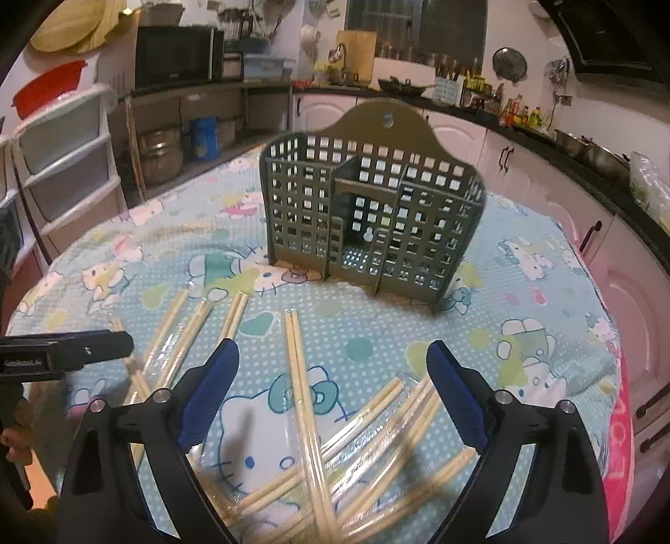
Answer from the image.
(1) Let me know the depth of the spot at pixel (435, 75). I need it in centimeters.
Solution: 142 cm
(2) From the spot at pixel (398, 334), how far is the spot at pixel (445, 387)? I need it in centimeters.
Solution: 11 cm
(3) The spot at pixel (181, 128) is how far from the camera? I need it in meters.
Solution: 0.73 m
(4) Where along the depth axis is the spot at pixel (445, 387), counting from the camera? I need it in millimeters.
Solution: 88 mm
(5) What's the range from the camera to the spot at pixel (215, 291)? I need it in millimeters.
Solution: 217 mm
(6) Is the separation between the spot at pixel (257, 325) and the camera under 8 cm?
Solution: No
